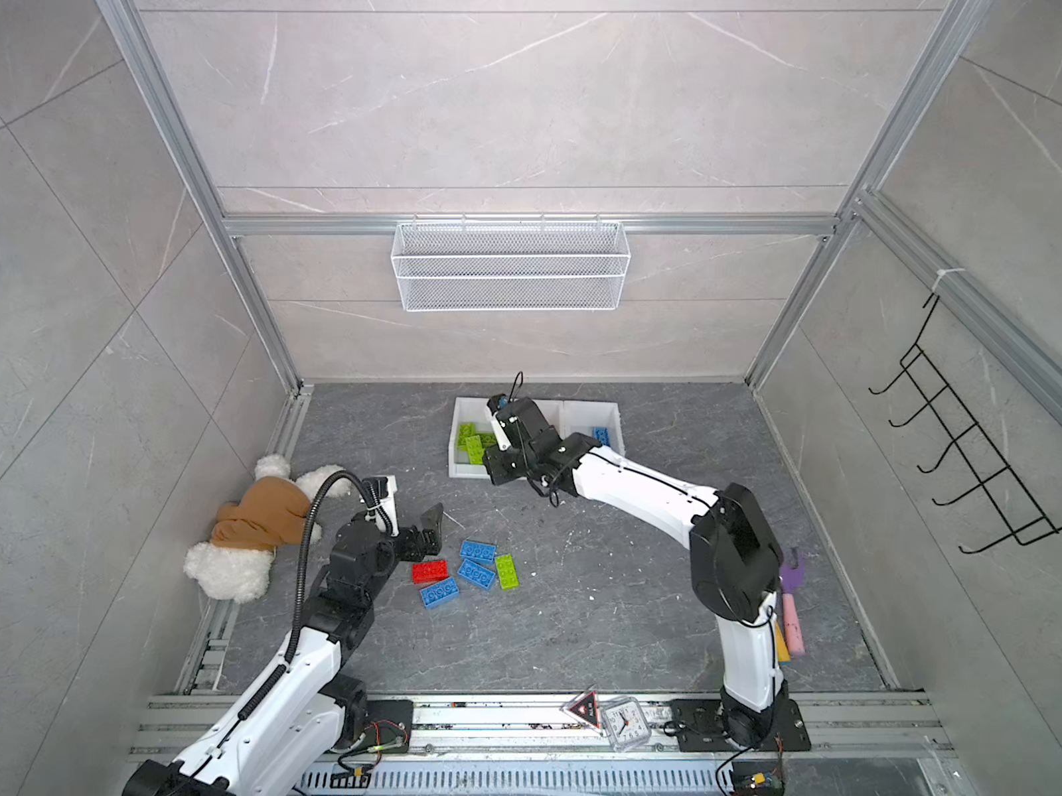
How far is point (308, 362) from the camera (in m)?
1.236
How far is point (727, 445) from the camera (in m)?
1.116
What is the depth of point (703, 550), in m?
0.504
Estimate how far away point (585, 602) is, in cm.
88.1
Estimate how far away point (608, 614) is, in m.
0.867
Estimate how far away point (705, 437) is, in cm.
112.5
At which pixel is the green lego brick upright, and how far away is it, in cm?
(508, 573), 90.4 cm
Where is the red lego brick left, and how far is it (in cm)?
(423, 572), 89.3 cm
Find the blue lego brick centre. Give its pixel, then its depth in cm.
(472, 572), 89.2 cm
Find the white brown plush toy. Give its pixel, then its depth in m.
(265, 521), 0.887 m
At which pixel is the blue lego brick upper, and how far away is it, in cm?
(486, 553), 91.8 cm
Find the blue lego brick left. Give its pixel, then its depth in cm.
(433, 596), 87.2 cm
